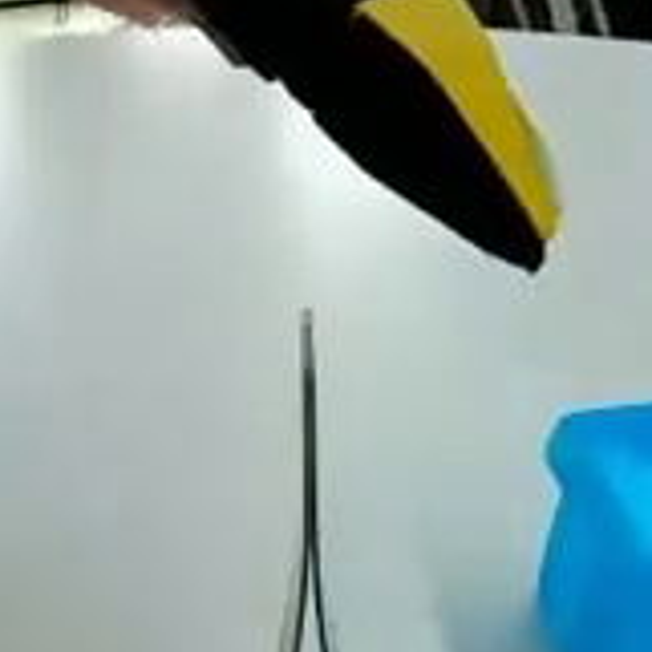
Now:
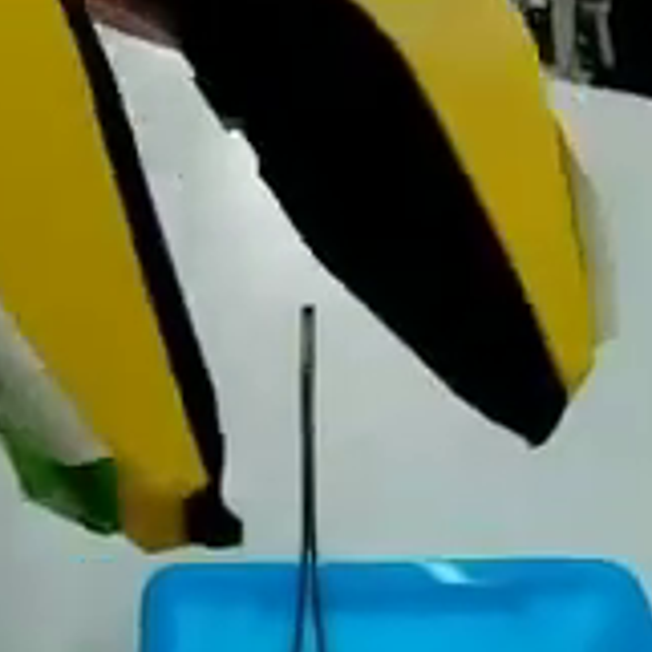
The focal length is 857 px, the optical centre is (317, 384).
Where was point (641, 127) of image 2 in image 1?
out of view
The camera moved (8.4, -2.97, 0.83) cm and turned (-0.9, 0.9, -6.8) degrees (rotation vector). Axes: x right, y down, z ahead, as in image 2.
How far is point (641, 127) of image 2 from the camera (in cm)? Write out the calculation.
Match in image 1: out of view, so can't triangulate
Depth: about 66.5 cm
